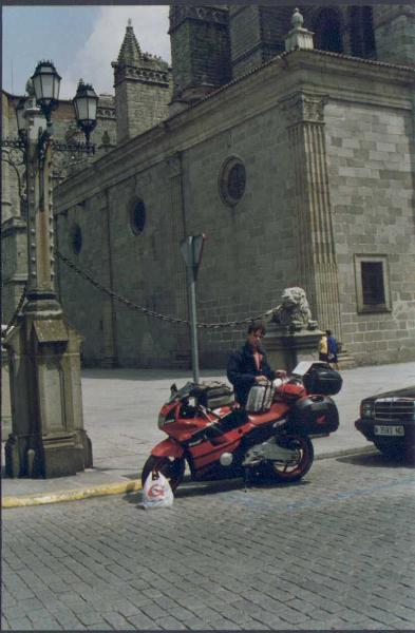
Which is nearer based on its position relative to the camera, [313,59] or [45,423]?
[45,423]

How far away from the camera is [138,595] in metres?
4.04

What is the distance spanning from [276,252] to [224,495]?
1300 centimetres

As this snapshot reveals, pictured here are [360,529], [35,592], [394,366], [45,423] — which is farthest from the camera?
[394,366]

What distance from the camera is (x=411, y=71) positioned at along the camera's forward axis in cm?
1886

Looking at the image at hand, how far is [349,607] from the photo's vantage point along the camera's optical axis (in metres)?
3.76

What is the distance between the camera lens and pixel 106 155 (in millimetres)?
25266

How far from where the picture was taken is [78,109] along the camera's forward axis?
33.0 ft

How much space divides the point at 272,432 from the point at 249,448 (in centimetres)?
31

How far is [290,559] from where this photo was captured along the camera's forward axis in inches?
182

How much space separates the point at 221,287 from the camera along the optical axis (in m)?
20.6

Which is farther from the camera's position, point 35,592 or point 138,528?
point 138,528

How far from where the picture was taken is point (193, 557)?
476cm

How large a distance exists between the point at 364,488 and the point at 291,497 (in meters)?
0.75

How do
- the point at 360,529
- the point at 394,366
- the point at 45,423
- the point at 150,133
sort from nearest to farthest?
the point at 360,529
the point at 45,423
the point at 394,366
the point at 150,133

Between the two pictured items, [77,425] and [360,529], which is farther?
[77,425]

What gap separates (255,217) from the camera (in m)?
20.0

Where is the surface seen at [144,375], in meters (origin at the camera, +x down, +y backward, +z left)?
(1.63, -19.73, 1.76)

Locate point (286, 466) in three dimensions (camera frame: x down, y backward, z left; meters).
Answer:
(1.56, -7.35, -0.82)

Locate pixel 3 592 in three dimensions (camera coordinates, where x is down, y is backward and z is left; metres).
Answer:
(1.61, -4.14, 1.19)

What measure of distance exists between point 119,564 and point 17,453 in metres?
3.44

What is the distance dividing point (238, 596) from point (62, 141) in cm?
2504

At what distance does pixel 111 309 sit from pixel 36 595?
19.8 meters
